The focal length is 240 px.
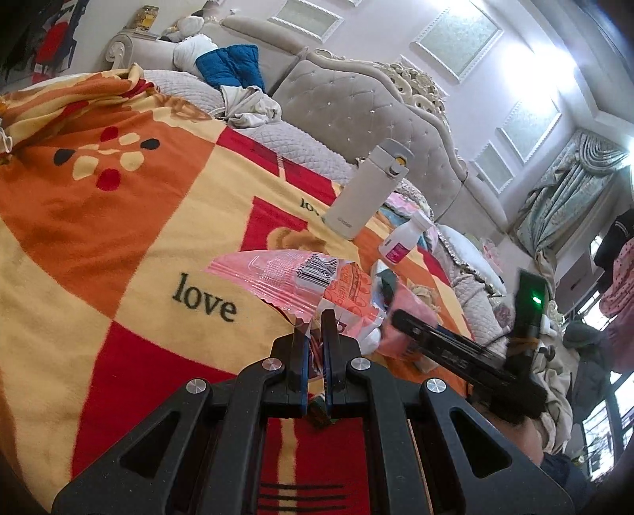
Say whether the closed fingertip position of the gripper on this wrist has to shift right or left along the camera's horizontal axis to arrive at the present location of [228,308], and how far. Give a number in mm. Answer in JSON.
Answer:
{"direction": "left", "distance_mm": 69}

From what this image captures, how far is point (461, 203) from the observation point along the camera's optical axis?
169.3 centimetres

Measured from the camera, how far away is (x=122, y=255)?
5.94 inches

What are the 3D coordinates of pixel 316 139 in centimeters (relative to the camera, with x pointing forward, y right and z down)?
(143.3, 1.4, -76.2)

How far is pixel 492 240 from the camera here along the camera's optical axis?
1809mm

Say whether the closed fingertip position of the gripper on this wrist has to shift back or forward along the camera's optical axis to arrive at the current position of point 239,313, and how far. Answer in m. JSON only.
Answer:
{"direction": "forward", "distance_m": 0.061}

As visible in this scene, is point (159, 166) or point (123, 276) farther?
point (159, 166)

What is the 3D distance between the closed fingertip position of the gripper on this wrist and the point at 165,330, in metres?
0.104

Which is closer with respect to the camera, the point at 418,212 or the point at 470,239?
the point at 418,212

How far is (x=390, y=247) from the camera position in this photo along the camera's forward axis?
426 millimetres

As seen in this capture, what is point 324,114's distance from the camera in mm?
1343

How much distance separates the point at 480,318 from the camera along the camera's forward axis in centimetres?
102.7

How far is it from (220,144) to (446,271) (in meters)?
1.324

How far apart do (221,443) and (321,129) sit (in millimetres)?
1605

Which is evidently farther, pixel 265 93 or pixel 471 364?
pixel 265 93

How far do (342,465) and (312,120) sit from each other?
160.7cm

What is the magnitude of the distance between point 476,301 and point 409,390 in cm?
139.9

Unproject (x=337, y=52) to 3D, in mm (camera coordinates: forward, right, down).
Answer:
(1272, 171, -1474)

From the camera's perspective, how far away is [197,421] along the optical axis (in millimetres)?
48

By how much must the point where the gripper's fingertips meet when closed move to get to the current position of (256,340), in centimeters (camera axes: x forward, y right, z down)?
(5.3, -4.6, 3.0)

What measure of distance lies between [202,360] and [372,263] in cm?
30.5

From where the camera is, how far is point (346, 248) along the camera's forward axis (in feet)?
1.210

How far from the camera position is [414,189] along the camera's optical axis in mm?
1205

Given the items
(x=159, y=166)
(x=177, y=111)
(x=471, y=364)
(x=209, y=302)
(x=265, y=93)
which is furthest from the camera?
(x=265, y=93)

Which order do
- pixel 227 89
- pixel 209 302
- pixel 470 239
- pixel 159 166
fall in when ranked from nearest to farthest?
pixel 209 302
pixel 159 166
pixel 227 89
pixel 470 239

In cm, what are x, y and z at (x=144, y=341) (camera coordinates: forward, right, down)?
(12.7, -11.2, 5.5)

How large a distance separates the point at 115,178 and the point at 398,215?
1.072 metres
